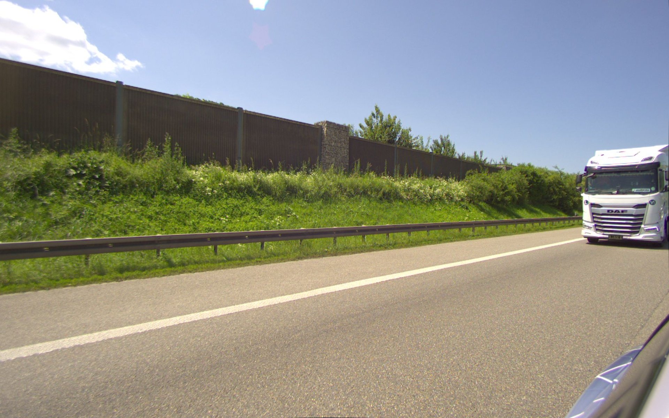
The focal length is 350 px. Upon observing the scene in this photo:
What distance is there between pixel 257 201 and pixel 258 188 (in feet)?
2.82

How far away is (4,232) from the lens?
835cm

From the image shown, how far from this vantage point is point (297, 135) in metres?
18.6

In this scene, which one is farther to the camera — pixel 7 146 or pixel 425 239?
pixel 425 239

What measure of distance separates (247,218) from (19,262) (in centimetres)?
650

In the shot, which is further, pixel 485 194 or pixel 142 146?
pixel 485 194

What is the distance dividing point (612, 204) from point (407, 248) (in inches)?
346

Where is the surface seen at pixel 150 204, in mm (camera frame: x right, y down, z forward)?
(-5800, -9, 11187)

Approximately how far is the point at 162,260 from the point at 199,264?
803 mm

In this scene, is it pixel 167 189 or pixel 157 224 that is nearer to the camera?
pixel 157 224

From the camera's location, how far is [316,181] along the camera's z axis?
54.8 ft

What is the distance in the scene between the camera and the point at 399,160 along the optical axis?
24.9 metres

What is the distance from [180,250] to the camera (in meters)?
9.54

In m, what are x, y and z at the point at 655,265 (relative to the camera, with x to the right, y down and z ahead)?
(8.17, 1.46, 8.69)

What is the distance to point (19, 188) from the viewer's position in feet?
31.0

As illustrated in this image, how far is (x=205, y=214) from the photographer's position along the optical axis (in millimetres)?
11944

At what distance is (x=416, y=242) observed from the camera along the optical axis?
42.3ft

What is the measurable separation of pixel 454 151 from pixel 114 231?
31.1 m

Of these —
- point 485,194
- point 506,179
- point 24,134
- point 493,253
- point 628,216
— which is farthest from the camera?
point 506,179

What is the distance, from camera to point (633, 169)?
13.2 m

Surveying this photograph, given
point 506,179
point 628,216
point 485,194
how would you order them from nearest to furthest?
point 628,216 < point 485,194 < point 506,179

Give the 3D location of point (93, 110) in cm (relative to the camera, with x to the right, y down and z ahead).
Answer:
(-858, -328, 1252)

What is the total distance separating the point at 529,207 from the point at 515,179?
2.80 metres
